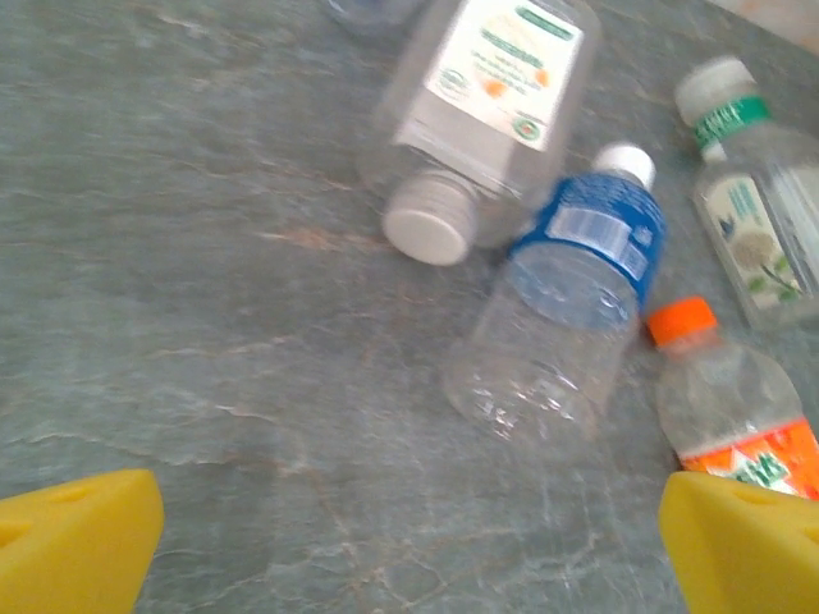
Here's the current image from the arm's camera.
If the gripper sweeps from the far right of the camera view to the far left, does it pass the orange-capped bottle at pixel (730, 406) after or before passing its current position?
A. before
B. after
A
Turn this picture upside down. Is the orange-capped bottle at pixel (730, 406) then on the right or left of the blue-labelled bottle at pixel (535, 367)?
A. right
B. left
B
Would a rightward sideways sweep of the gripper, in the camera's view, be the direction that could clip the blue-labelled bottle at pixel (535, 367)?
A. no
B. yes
B
